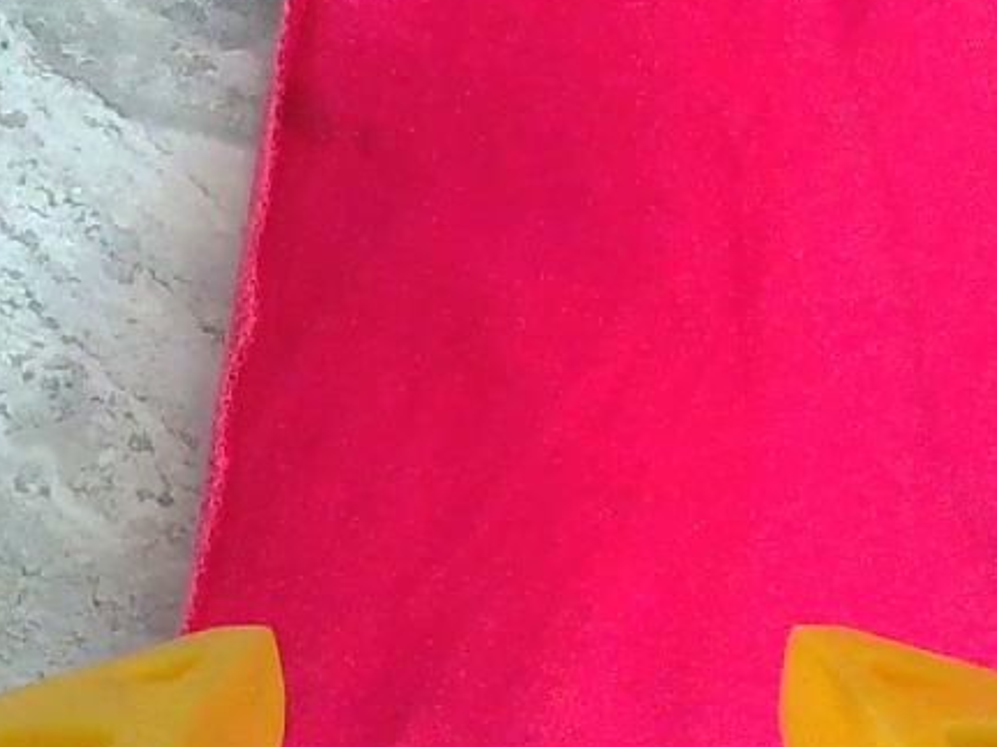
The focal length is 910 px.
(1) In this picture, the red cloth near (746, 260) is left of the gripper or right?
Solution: right
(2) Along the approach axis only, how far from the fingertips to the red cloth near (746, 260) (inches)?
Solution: 4.4
